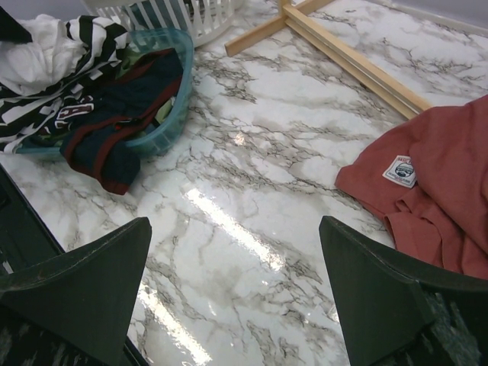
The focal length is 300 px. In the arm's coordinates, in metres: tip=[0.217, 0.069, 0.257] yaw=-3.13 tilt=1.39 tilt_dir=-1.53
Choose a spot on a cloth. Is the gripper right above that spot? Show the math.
Cloth: at (33, 66)
Going straight down, the gripper lands at: (274, 300)
Offset right in the picture ≈ -0.305 m
Offset up in the picture ≈ 0.293 m
Picture right, in the arm's axes = (cos(yaw), sin(yaw)) = (cos(-3.13), sin(-3.13)) = (-1.000, -0.012)
Picture up, in the arm's axes = (-sin(yaw), cos(yaw)) = (0.012, -1.000)
Move = offset right × picture right + offset up × picture up = -0.305 × (-1.000, -0.012) + 0.293 × (0.012, -1.000) = (0.309, -0.289) m
New position = tip + move = (0.217, 0.069) + (0.309, -0.289) = (0.526, -0.220) m
Length of the move = √(0.309² + (-0.289)²) = 0.423 m
Lined up (within 0.02 m)? 0.423 ≥ 0.02, so no
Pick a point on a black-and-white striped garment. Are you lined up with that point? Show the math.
Black-and-white striped garment: at (105, 38)
Going straight down, the gripper lands at: (274, 300)
Offset right in the picture ≈ -0.227 m
Offset up in the picture ≈ 0.368 m
Picture right, in the arm's axes = (cos(yaw), sin(yaw)) = (cos(-3.13), sin(-3.13)) = (-1.000, -0.012)
Picture up, in the arm's axes = (-sin(yaw), cos(yaw)) = (0.012, -1.000)
Move = offset right × picture right + offset up × picture up = -0.227 × (-1.000, -0.012) + 0.368 × (0.012, -1.000) = (0.231, -0.365) m
New position = tip + move = (0.217, 0.069) + (0.231, -0.365) = (0.448, -0.296) m
Length of the move = √(0.231² + (-0.365)²) = 0.432 m
Lined up (within 0.02 m)? 0.432 ≥ 0.02, so no
